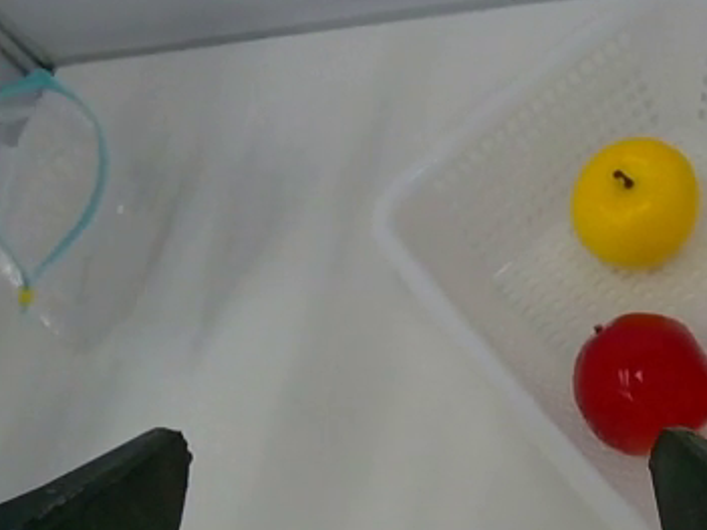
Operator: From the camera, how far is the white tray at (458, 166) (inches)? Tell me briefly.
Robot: It's 20.1 inches away.
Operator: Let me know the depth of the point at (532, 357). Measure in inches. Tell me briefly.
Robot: Its depth is about 20.1 inches.
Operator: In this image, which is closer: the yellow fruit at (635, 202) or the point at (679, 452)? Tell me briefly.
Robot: The point at (679, 452) is closest.
